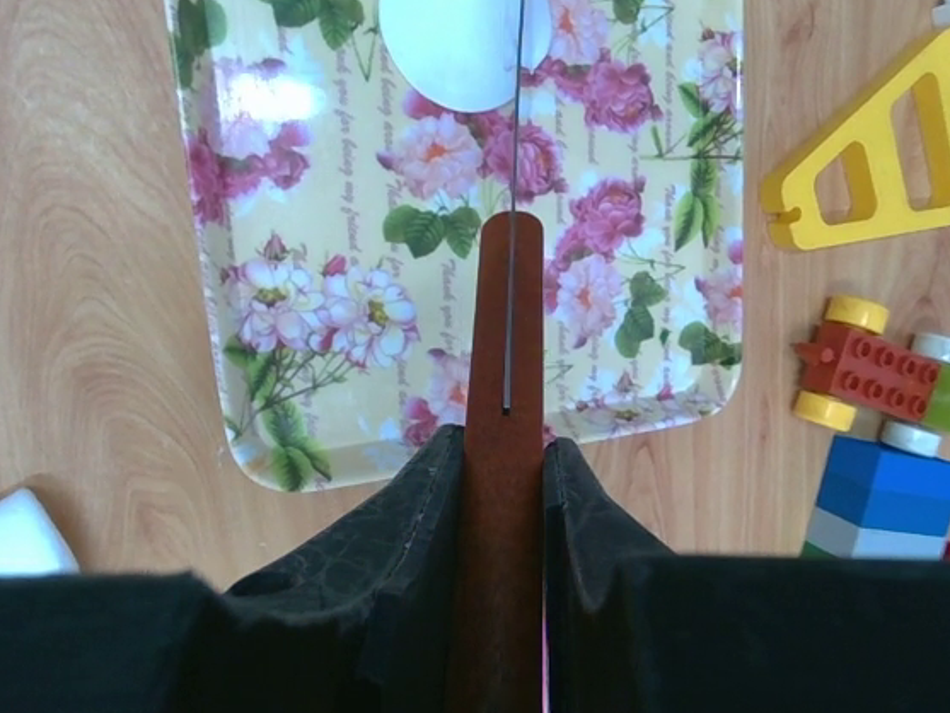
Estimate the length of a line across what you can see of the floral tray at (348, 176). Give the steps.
Physical size ≈ 21.4 cm
Opposite edges: (195, 222), (741, 222)
Size in pixels = 741 − 195 = 546 px
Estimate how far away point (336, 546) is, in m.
0.08
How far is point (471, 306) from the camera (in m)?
0.28
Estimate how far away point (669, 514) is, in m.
0.34
